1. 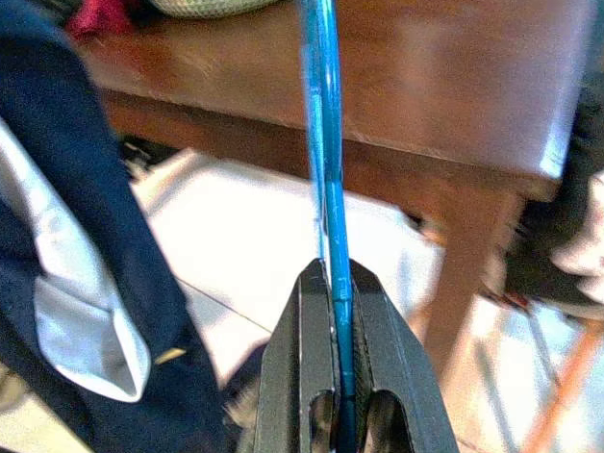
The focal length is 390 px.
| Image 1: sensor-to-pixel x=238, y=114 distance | 31.2 cm |
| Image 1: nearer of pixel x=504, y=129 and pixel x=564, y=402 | pixel x=504, y=129 |
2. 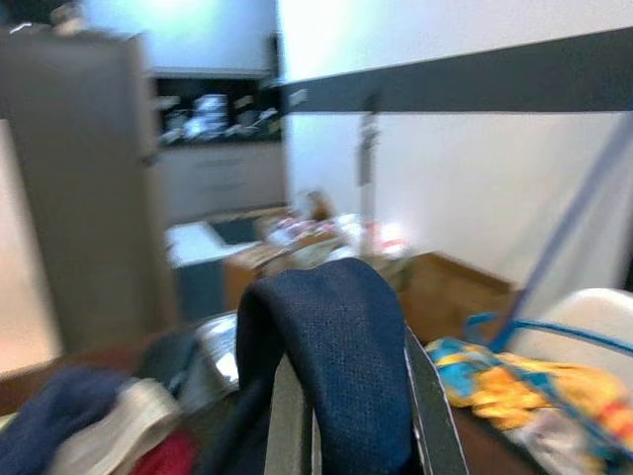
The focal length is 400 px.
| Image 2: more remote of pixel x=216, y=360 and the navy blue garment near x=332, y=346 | pixel x=216, y=360 |
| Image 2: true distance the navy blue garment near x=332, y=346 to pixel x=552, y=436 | 61.8 cm |
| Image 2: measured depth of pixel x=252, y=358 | 9.7 cm |
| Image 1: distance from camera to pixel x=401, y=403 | 6.5 cm |
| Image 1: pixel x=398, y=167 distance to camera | 26.9 cm |
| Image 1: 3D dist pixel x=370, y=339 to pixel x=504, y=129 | 23.5 cm |
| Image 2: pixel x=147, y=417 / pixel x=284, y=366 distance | 30.6 cm |
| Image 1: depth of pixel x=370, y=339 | 7.4 cm |
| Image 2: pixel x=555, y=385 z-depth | 60.8 cm |
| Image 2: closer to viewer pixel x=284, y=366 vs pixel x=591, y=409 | pixel x=284, y=366 |
